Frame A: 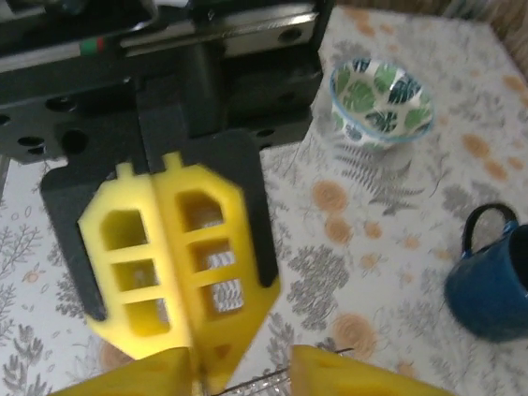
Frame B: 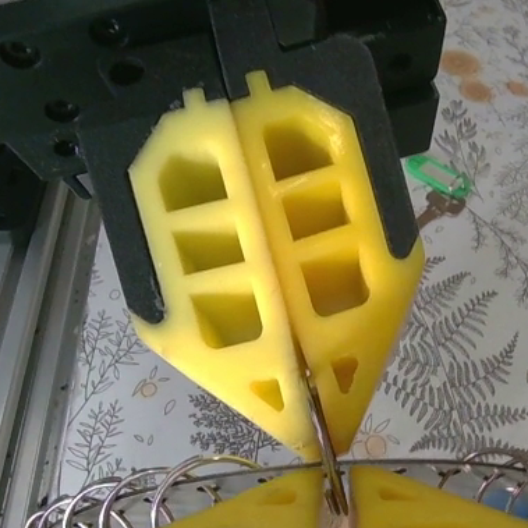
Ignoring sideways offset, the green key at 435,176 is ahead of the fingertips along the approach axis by 30cm.
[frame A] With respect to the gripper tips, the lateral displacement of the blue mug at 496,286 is 21cm to the right.
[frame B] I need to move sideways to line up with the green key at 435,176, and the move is 7cm to the right.
